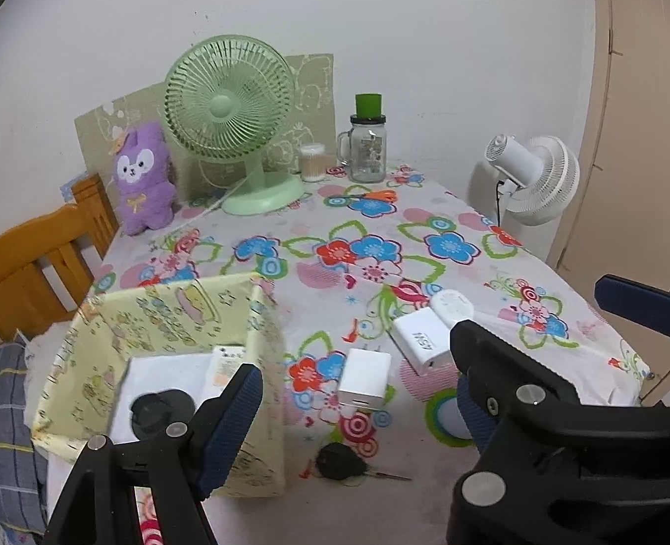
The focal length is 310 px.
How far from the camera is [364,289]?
14.14 inches

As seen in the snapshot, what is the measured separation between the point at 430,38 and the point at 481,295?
25.72 inches

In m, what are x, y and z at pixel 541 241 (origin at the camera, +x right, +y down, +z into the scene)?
(0.952, -0.157, 1.175)

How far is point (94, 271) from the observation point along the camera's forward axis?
24.22 inches

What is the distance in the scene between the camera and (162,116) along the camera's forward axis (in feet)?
1.27

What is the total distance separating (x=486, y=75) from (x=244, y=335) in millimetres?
892

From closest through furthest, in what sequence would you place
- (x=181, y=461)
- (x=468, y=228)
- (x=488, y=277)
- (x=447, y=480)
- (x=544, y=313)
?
(x=181, y=461), (x=447, y=480), (x=544, y=313), (x=488, y=277), (x=468, y=228)

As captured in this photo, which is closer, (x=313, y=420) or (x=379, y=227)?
(x=313, y=420)

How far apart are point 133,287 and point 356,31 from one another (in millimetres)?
672

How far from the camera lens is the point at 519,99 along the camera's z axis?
0.72 metres

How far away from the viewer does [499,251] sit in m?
0.41

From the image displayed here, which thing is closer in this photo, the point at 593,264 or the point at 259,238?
the point at 259,238

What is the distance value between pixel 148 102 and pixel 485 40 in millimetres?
854

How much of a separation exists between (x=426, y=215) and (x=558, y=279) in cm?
24.3

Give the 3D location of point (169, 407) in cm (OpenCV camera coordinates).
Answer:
(-15.4, 12.0, 23.0)

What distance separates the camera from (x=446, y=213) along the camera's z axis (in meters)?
0.50

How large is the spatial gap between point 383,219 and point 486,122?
1.912ft

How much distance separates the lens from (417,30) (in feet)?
1.79

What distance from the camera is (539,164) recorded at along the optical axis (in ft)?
2.17

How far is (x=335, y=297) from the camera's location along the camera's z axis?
1.158ft

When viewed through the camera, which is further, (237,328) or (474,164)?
(474,164)

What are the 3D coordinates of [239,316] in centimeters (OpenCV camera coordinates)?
(-8.4, 3.8, 25.7)

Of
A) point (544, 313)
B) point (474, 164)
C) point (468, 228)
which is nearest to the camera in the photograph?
point (544, 313)
